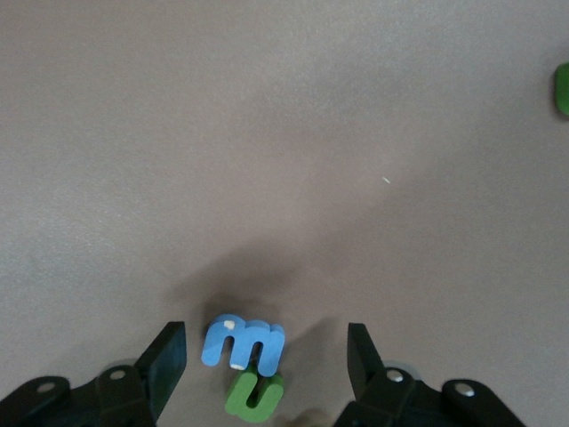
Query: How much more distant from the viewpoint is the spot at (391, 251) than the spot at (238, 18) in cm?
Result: About 2.2 centimetres.
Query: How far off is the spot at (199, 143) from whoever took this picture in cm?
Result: The spot at (199, 143) sits about 15.3 centimetres away.
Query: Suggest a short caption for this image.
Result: Gripper above colorful toy letters
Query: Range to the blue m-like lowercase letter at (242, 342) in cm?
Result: Estimated at 16.0 centimetres.
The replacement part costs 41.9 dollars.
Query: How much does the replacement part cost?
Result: The replacement part costs 41.9 dollars.
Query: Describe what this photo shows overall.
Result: A robot gripper's two black fingers reach in from the bottom of the view over a plain greyish surface. Between them are a blue lowercase letter and a green curved letter-like piece touching it. Part of another green object shows at the right edge.
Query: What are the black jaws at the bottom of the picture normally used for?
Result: Gripping and picking up objects
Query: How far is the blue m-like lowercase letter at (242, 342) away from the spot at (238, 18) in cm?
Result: They're about 14.4 centimetres apart.
